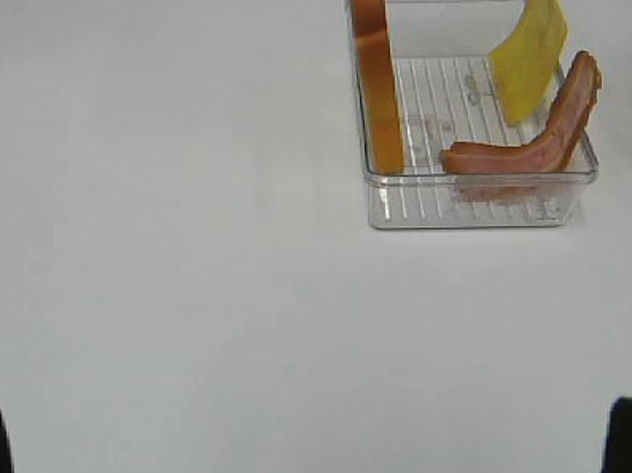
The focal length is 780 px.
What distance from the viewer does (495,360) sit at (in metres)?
0.421

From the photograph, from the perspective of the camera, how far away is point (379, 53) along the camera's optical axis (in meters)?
0.445

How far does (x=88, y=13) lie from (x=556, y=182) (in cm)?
39.2

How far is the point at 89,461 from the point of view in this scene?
0.376 m

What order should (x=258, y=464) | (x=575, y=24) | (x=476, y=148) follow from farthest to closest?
(x=575, y=24) → (x=476, y=148) → (x=258, y=464)

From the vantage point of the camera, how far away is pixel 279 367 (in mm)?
415

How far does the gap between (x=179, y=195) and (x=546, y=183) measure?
225mm

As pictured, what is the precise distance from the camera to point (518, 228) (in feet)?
1.594

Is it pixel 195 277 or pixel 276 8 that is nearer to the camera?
pixel 195 277

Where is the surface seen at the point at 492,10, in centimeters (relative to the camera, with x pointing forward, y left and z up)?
(57.5, -12.7, 16.3)

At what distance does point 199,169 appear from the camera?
51.5cm

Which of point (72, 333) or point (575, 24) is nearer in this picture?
point (72, 333)

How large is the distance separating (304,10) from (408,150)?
18.0 cm

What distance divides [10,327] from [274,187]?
0.180m

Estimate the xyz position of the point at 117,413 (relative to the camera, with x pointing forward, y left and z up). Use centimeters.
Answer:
(39.4, 10.0, -8.9)

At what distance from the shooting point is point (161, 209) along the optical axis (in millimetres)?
490

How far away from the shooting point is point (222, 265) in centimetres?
46.1

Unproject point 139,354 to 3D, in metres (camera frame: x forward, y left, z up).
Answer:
(0.418, 0.095, -0.063)

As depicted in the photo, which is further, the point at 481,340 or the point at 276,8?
the point at 276,8

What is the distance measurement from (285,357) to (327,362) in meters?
0.022

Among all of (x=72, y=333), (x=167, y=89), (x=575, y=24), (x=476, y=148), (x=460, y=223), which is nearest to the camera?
(x=72, y=333)

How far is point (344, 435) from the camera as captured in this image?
38.8 cm

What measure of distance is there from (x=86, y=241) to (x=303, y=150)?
0.155m
